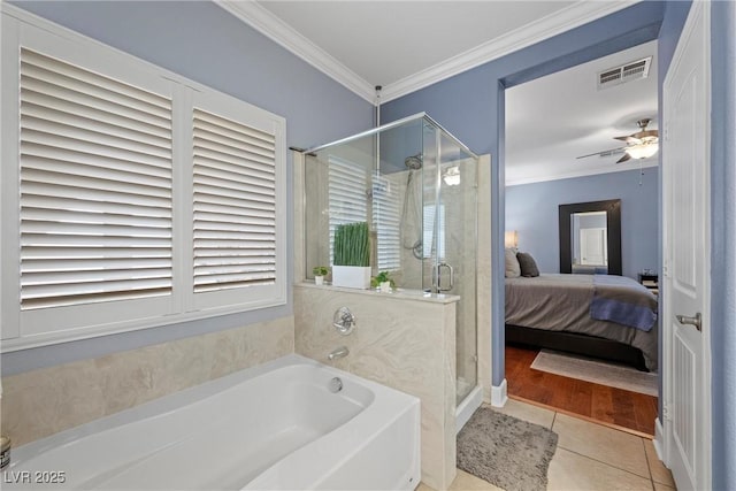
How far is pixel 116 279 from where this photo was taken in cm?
135

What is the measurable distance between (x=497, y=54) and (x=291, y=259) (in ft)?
7.09

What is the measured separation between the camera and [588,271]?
568cm

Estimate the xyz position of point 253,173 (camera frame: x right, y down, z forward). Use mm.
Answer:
(-722, -457, 1891)

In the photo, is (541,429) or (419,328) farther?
(541,429)

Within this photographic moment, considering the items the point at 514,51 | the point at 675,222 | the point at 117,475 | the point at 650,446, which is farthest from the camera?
the point at 514,51

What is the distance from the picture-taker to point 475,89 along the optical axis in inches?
94.2

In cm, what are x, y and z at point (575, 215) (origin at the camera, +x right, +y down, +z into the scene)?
(406, -58, 586)

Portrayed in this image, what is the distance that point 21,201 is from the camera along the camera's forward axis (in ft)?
3.72

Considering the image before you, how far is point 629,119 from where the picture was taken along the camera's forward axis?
3543 millimetres

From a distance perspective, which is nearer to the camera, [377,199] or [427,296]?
[427,296]

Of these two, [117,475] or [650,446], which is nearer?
[117,475]

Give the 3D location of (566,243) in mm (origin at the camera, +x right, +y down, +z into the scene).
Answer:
(3942, -46, 5953)

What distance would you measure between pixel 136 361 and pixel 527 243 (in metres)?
6.86

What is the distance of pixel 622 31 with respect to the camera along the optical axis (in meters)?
1.81

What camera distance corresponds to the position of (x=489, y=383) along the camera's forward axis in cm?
229

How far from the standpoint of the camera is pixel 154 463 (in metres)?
1.28

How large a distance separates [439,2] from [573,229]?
552 centimetres

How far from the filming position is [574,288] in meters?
3.22

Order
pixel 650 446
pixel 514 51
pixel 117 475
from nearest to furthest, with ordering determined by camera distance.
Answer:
pixel 117 475 < pixel 650 446 < pixel 514 51

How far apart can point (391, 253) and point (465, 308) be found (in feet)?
2.40

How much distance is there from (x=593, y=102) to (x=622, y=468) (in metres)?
3.31

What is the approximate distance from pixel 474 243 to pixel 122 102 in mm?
2290
